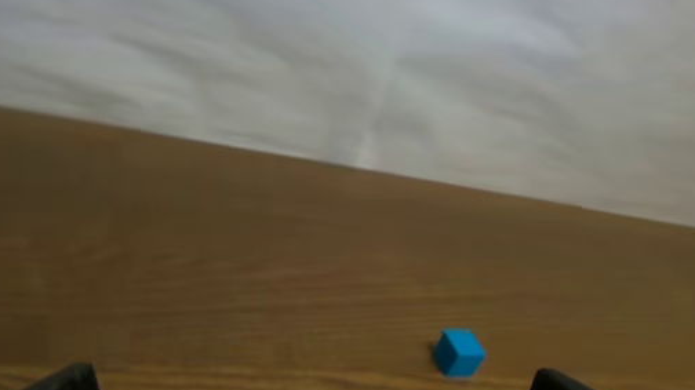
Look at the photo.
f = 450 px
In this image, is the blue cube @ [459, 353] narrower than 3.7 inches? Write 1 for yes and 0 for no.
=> 1
